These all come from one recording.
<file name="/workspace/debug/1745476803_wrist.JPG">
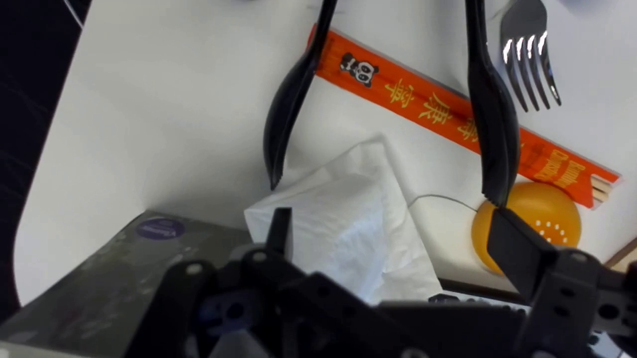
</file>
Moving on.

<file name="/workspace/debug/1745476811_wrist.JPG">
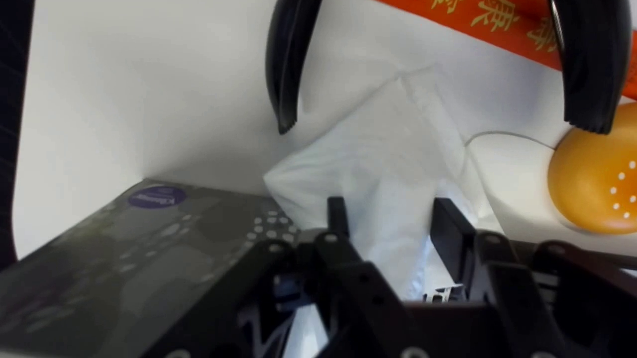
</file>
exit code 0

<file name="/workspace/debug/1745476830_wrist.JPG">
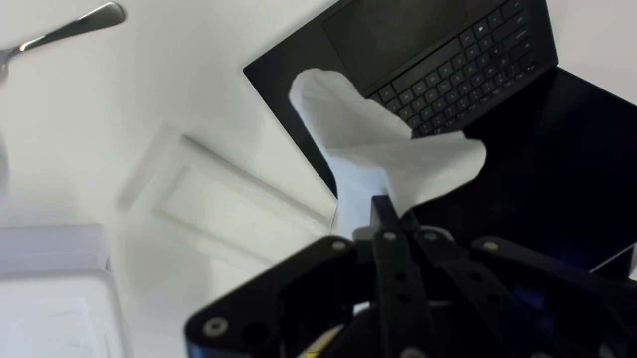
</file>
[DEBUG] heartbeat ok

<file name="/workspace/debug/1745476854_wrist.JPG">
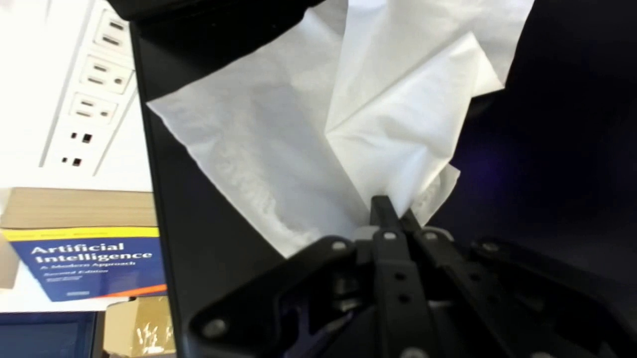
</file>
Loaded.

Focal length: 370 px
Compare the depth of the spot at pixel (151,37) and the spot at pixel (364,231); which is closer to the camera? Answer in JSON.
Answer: {"estimate": "spot at pixel (364,231)"}
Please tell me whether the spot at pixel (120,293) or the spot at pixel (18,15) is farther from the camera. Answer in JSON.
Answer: {"estimate": "spot at pixel (120,293)"}
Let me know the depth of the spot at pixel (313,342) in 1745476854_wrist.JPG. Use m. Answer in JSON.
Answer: {"estimate_m": 0.110}
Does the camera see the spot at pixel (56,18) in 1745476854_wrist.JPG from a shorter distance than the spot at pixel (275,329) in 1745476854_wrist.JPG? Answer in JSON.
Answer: {"estimate": false}
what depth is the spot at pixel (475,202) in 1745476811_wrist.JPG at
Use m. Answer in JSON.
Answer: {"estimate_m": 0.201}
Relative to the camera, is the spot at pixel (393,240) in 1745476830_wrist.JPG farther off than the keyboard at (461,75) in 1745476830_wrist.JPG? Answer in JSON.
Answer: {"estimate": false}
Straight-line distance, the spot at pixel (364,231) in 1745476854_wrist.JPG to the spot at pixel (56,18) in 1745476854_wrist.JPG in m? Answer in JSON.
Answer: {"estimate_m": 0.215}
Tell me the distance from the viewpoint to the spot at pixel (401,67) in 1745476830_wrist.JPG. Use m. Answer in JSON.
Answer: {"estimate_m": 0.432}
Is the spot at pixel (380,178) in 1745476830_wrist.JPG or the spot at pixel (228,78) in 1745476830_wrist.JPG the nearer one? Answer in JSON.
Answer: {"estimate": "spot at pixel (380,178) in 1745476830_wrist.JPG"}
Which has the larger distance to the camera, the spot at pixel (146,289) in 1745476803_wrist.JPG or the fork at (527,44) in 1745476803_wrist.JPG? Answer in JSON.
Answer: {"estimate": "fork at (527,44) in 1745476803_wrist.JPG"}
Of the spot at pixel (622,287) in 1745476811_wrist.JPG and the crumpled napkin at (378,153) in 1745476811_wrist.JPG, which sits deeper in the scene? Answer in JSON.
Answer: {"estimate": "crumpled napkin at (378,153) in 1745476811_wrist.JPG"}
